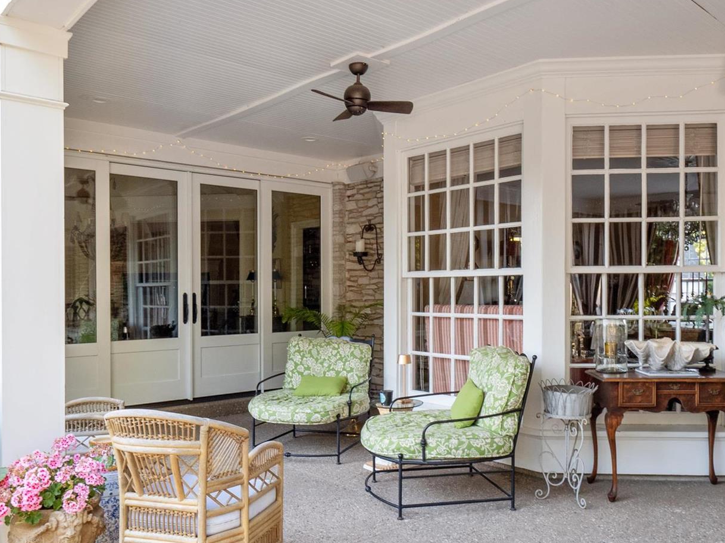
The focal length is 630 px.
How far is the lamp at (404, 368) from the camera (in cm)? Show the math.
Endpoints: (404, 353), (404, 397)
Physical size ≈ 33.1 cm
Apparent size = 397 - 353 = 44 px
Depth = focal length · physical size / apparent size = 630 · 33.1 / 44 = 473.9 cm
